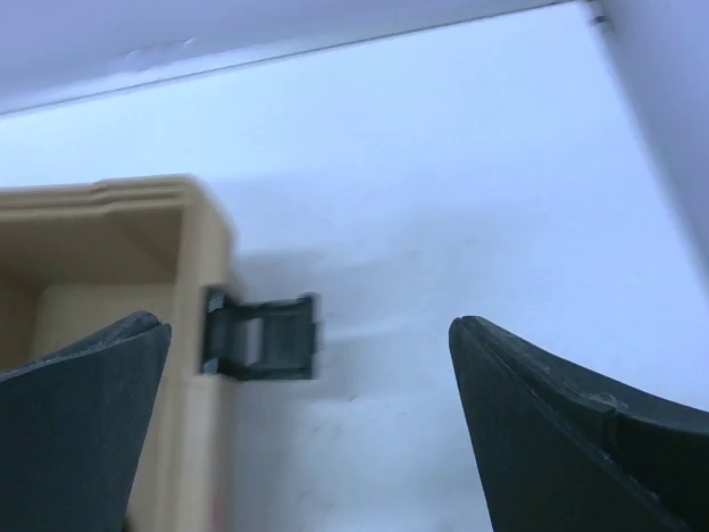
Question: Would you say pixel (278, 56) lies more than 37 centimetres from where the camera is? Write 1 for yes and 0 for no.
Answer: 1

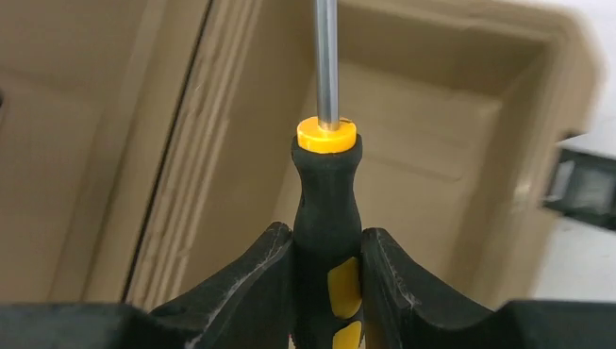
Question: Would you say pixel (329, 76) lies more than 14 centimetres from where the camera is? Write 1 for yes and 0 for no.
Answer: 0

